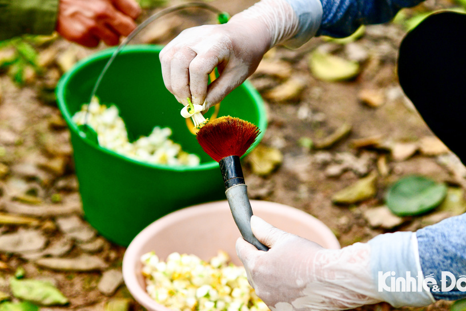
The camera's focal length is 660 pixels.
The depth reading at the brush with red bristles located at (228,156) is six hundred eighty-three millimetres.
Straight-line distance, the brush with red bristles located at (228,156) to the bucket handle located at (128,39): two hundred forty-three millimetres.
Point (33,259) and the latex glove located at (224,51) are three hundred ninety millimetres apart.
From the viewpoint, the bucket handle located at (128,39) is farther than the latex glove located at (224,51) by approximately one hundred thirty-one millimetres.
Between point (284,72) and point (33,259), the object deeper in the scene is point (284,72).
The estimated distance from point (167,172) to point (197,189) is fifty-five millimetres.
